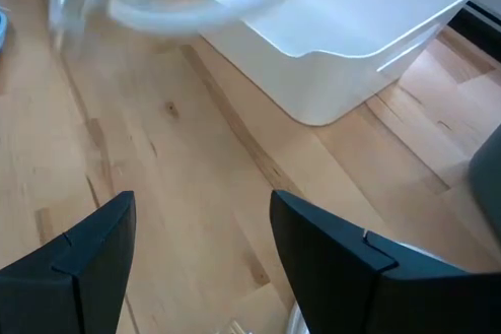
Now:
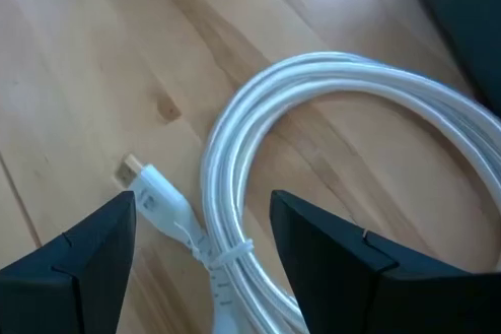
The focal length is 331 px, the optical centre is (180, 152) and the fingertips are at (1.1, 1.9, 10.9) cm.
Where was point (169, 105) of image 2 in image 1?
[260, 270]
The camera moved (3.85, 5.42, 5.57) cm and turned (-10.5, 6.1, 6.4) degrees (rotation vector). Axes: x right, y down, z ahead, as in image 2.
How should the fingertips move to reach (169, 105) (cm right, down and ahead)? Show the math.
Match in image 1: (260, 270)
Lens distortion: small
With the camera's turn undone = (260, 270) rotated by (10.5, -6.1, -6.4) degrees = (229, 197)
Parallax in y = 197 - 105 = 92 px
Pixels from centre = 197 - 152 = 45 px
Depth = (focal length × move down - pixels from centre × move ahead) / parallax = (331 × 5.42 - 45 × 5.57) / 92 = (1794.02 - 250.65) / 92 = 1543.37 / 92 = 16.8 cm
Right of the camera = (x - centre x) × depth / focal length = (169 - 180) × 16.8 / 331 = -0.6 cm
Down from the camera = (y - centre y) × depth / focal length = (105 - 152) × 16.8 / 331 = -2.4 cm
From the fingertips = (right, down, depth) - fingertips = (-0.6, -2.4, 16.8) - (1.1, 1.9, 10.9) = (-1.7, -4.3, 5.9) cm
Between the fingers? no
